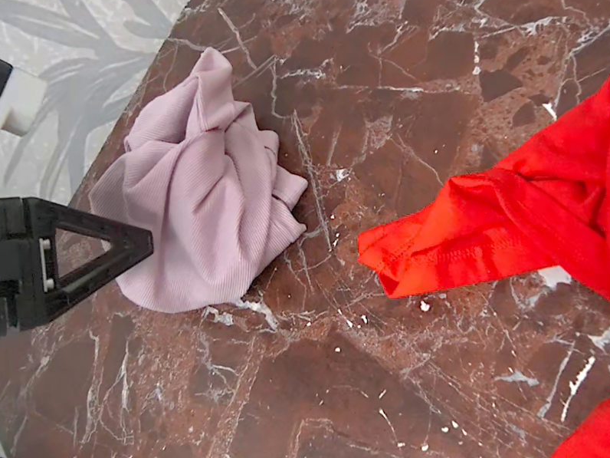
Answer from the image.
Please tell me the depth of the point at [347, 380] as seen from the camera. (Unit: inches) -> 12.9 in
Of the two, the point at [178, 304] and the point at [119, 403], which is closest to the camera? -> the point at [178, 304]
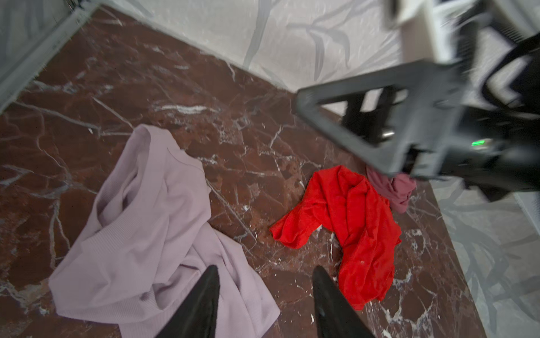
Please tell me the depth of the point at [169, 72] as seen from the camera. (Unit: inches) -> 16.3 in
Of the two, the point at [472, 282] and the point at [139, 81], which is closest to the camera? -> the point at [139, 81]
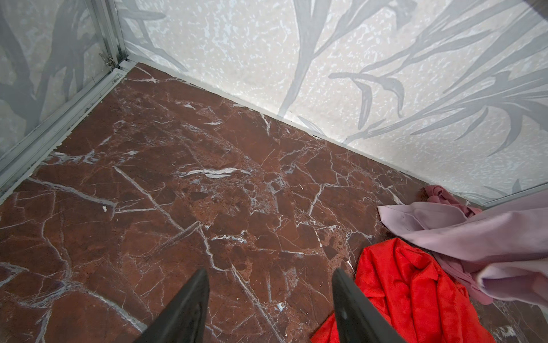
Please tell me the depth of the point at [117, 240] as seen from the camera. (Unit: inches) -> 9.9 in
Of the two, the point at [96, 107] and the point at [476, 96], which is closest to the camera? -> the point at [96, 107]
